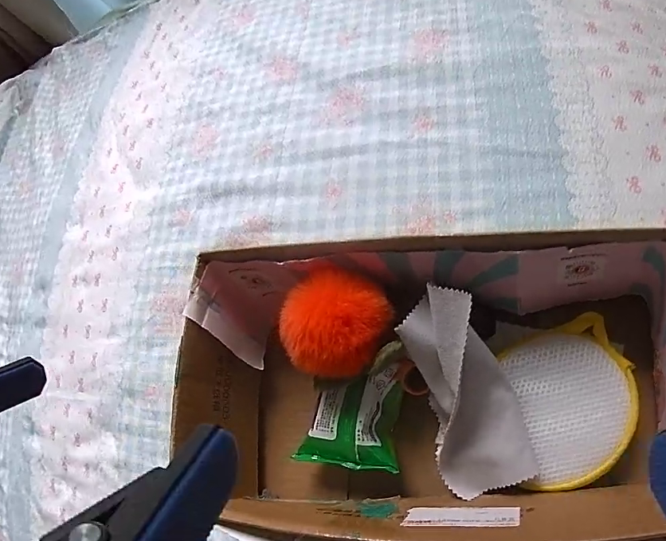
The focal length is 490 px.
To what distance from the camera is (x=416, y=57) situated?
1.496 feet

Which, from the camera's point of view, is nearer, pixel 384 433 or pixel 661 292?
pixel 661 292

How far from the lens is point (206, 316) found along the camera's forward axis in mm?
338

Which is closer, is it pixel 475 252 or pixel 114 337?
pixel 475 252

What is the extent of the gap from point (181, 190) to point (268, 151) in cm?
11.4

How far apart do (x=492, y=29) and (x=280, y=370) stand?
1.269ft

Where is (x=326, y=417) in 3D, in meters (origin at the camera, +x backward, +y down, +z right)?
(-0.326, 0.100, -0.007)

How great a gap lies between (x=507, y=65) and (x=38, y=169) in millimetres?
732

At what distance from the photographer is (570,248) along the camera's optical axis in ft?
0.827

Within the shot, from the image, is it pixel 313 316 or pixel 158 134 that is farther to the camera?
pixel 158 134

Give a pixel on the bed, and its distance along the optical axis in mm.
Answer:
(358,65), 482 mm

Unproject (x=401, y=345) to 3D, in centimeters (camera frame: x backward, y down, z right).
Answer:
(-30.5, 4.7, 4.3)

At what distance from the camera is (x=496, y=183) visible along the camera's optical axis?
1.253 ft

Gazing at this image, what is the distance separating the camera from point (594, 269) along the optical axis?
10.69 inches

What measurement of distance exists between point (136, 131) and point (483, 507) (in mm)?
601

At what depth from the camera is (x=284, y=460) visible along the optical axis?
36.3 cm

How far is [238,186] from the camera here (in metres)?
0.489

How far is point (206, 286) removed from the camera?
13.46 inches
